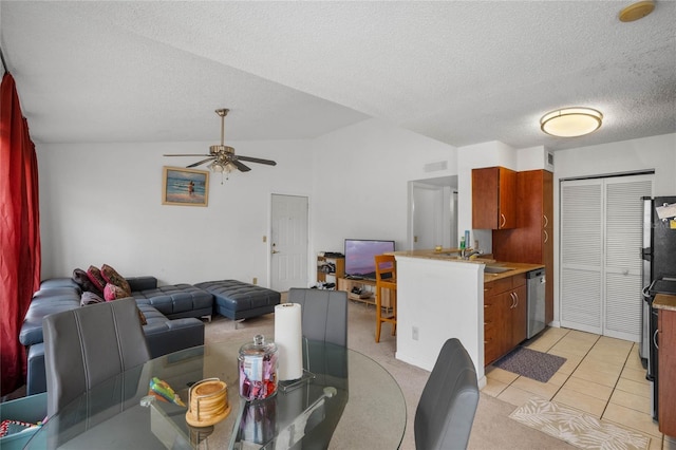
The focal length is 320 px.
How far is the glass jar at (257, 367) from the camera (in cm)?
127.5
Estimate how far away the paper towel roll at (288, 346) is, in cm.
136.8
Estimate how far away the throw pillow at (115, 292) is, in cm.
281.1
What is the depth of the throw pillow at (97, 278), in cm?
373.7
